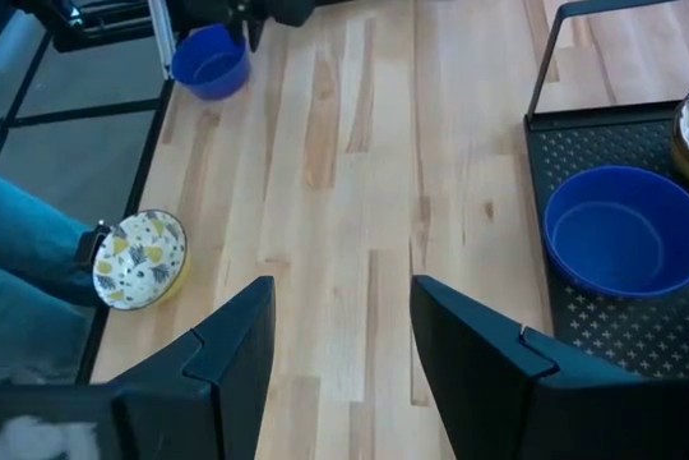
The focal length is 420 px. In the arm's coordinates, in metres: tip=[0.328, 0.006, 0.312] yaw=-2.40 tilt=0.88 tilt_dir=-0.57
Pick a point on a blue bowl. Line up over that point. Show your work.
Blue bowl: pixel (628, 231)
Going straight down, the gripper lands at: (429, 403)
Error right in the image ~ 0.199 m
Error up in the image ~ 0.142 m
Image right, in the arm's axes = (cos(yaw), sin(yaw)) = (cos(-2.40), sin(-2.40)) = (-0.737, -0.675)
Image up, in the arm's axes = (-sin(yaw), cos(yaw)) = (0.675, -0.737)
Move = error right * image right + error up * image up = 0.199 * (-0.737, -0.675) + 0.142 * (0.675, -0.737) = (-0.051, -0.239) m
New position = tip + move = (0.328, 0.006) + (-0.051, -0.239) = (0.277, -0.233) m
Length of the move = sqrt((-0.051)**2 + (-0.239)**2) = 0.244 m
Lined up to begin with (within 0.02 m)? 0.244 >= 0.02, so no
